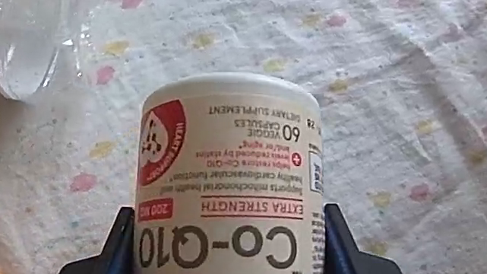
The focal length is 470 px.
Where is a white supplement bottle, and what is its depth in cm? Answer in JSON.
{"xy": [228, 229], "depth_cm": 9.1}
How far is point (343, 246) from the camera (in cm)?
9.8
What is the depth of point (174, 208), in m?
0.096
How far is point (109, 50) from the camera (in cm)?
18.3
